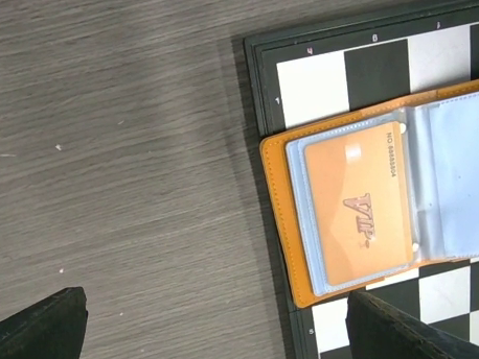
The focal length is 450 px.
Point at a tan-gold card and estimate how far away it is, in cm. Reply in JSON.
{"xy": [357, 161], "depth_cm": 24.4}
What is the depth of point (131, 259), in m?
0.28
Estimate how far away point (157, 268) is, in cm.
28.0
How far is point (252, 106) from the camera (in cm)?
25.6
